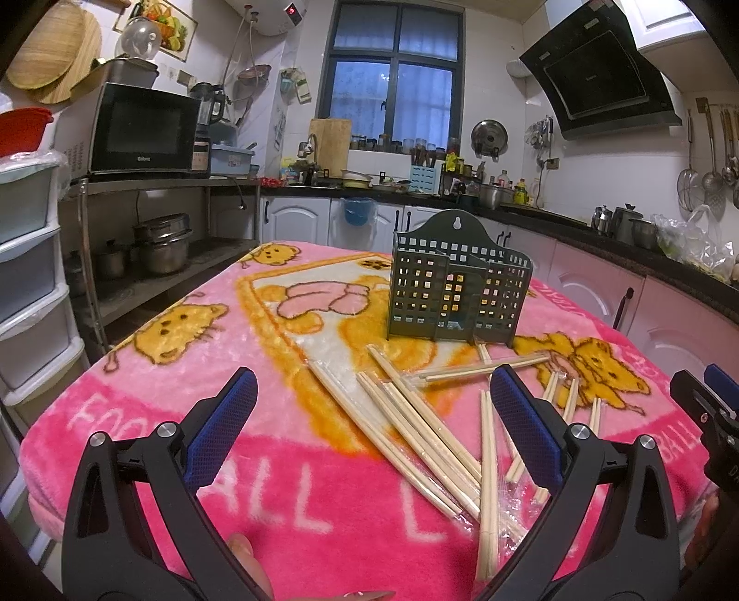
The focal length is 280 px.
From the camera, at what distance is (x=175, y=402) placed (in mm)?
190

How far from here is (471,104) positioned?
5.745 ft

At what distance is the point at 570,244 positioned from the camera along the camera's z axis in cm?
66.8

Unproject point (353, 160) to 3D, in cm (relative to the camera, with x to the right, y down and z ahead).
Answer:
(-11.7, -99.1, 194.6)

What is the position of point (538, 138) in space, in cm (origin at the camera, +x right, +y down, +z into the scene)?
(121.1, -111.5, 155.1)

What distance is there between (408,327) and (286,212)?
1.42 metres

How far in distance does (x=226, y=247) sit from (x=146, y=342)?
123.2cm

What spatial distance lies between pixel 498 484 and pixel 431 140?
90.62 inches

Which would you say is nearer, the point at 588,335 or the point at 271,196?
the point at 588,335

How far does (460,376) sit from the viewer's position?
0.27 meters

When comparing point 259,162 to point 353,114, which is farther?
point 353,114

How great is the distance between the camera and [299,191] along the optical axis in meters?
1.51

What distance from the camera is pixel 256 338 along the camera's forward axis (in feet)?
1.02

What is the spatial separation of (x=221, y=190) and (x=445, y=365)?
66.70 inches

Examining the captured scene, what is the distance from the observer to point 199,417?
2.75 inches

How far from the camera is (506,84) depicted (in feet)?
5.42

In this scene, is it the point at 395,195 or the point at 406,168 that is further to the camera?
the point at 406,168

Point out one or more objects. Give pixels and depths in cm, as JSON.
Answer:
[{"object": "chopsticks", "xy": [415, 425], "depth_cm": 20.6}, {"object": "dark green perforated utensil holder", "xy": [455, 295], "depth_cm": 34.0}]
